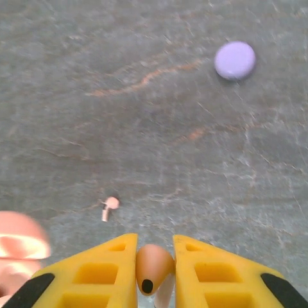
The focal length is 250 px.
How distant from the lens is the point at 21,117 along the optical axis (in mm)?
419

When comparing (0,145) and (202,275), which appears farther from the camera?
(0,145)

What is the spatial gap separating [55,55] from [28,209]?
0.259 meters

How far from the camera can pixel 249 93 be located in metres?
0.308

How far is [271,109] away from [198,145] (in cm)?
9.6

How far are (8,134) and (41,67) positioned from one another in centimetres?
12.9

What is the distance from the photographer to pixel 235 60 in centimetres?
30.5

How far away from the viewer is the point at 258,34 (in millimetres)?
325

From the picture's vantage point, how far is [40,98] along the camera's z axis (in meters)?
0.416

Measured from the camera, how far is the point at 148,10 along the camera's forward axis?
39.4cm

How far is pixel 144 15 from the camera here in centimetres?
39.4

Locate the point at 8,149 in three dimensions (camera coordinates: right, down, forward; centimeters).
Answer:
(-23.6, -0.7, 40.8)

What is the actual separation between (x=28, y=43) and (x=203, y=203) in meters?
0.427

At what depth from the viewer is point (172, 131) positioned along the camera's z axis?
0.327 meters

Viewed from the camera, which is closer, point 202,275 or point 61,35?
point 202,275

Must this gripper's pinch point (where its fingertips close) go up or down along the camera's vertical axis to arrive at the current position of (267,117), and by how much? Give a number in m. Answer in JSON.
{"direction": "up", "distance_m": 0.078}

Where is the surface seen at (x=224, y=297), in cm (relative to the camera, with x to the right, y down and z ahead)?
(1.6, 3.3, 5.7)

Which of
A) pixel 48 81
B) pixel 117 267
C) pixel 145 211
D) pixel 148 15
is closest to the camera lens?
pixel 117 267

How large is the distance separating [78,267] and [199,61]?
0.327 meters

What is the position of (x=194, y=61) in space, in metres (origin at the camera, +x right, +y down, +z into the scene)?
(0.055, -0.128, 0.344)

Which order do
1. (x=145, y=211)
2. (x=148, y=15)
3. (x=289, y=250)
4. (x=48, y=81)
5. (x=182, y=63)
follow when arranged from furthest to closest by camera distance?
(x=48, y=81) → (x=148, y=15) → (x=182, y=63) → (x=145, y=211) → (x=289, y=250)

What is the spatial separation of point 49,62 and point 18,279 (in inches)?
15.75

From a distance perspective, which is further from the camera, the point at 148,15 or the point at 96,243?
the point at 148,15

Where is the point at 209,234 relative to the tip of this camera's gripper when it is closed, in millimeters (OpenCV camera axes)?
(61, 56, 186)

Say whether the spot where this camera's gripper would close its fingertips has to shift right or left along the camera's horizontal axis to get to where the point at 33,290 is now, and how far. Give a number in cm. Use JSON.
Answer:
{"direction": "left", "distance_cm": 2.9}

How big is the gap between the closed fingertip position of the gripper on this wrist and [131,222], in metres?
0.226

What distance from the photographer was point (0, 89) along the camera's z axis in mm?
453
